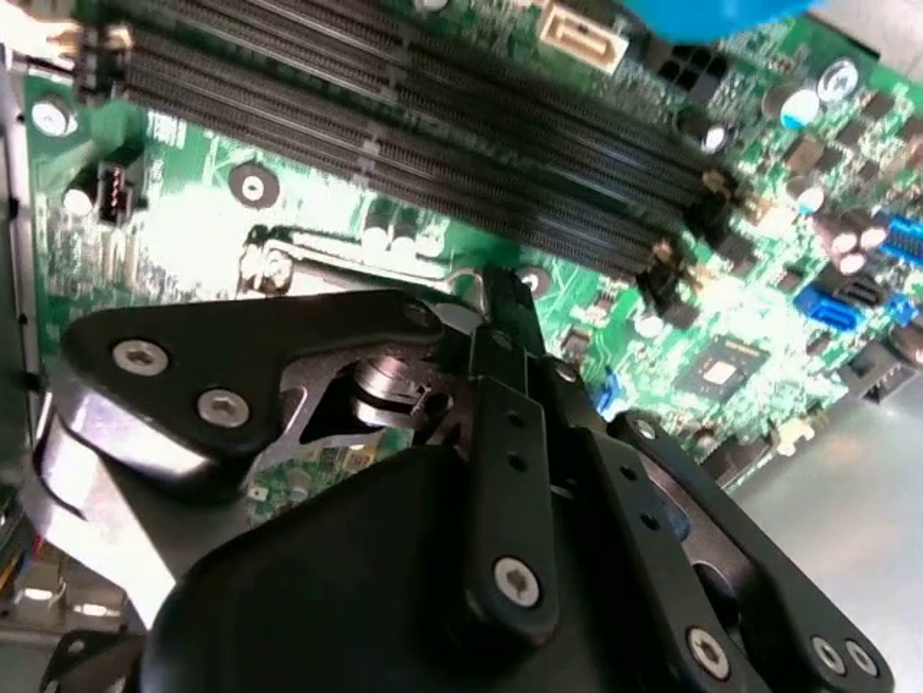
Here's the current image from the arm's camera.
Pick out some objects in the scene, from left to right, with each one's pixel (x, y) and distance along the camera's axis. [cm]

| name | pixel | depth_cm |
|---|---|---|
| green motherboard | [218, 215] | 14.0 |
| blue plastic object | [607, 400] | 16.5 |
| blue plastic object | [812, 302] | 15.7 |
| blue plastic object | [900, 308] | 15.4 |
| blue plastic object | [904, 240] | 14.7 |

